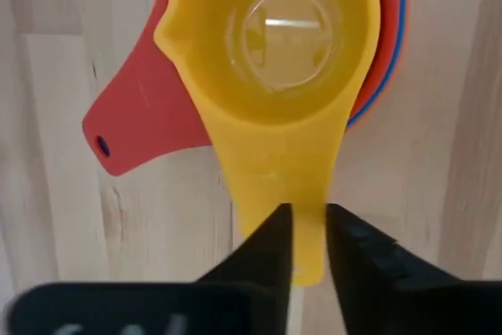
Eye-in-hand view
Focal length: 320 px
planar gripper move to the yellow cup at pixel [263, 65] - Left: 1.7 centimeters and up: 4.7 centimeters.
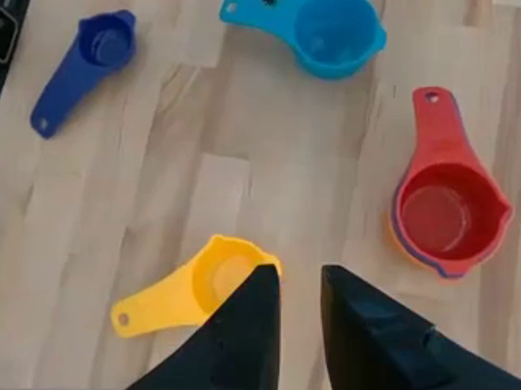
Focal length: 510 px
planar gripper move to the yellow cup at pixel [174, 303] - Left: 7.3 centimeters and down: 16.1 centimeters.
